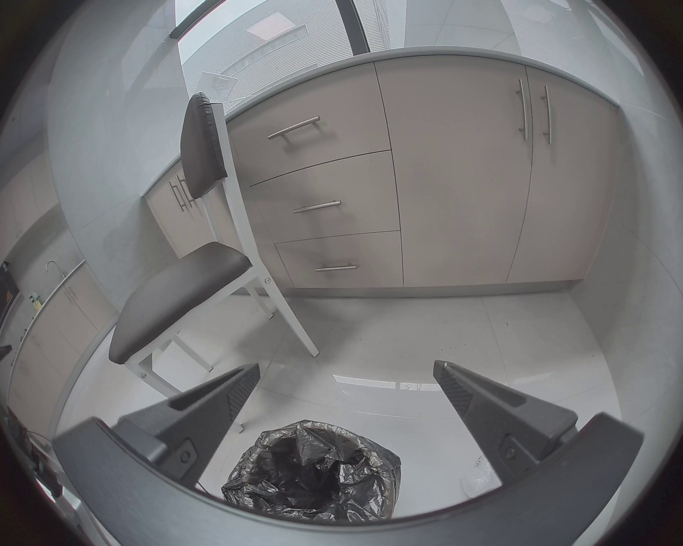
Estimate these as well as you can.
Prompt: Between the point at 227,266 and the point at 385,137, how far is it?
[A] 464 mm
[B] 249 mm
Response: A

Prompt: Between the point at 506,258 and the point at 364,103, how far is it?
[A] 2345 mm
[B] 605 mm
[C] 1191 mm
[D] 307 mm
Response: B

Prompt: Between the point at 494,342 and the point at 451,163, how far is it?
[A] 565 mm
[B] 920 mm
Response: A

